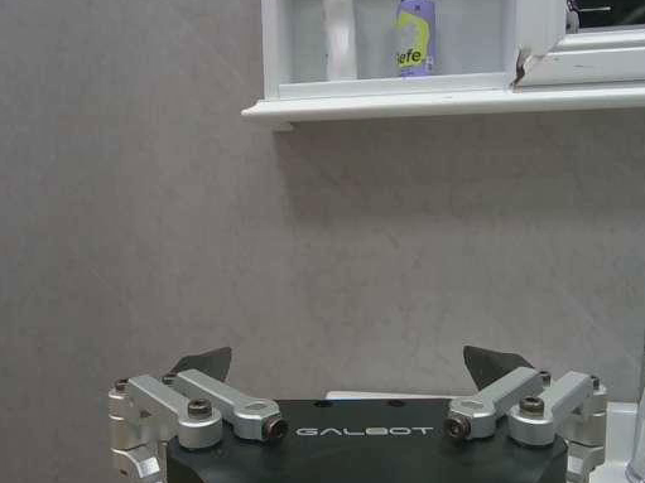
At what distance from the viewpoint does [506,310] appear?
0.638 m

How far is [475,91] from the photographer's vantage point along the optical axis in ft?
1.685

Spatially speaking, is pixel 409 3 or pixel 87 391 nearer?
pixel 409 3

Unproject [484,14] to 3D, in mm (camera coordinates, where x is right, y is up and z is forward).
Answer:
(204, 287, 625)

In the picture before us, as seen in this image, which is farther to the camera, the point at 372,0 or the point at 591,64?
the point at 372,0

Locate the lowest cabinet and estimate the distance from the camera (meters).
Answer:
[384,91], 0.533 meters

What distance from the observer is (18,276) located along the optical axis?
723 millimetres

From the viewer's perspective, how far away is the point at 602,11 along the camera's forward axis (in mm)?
556

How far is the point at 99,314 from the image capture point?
0.714m

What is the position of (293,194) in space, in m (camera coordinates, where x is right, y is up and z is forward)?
(-0.038, 0.061, 0.654)

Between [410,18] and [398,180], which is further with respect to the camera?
[398,180]

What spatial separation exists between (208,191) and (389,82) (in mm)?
283

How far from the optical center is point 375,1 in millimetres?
641

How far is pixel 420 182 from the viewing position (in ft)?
2.067

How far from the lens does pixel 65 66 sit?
0.673 m

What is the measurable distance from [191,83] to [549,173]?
0.471m

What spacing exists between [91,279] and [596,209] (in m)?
0.681

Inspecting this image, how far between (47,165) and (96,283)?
0.179 m
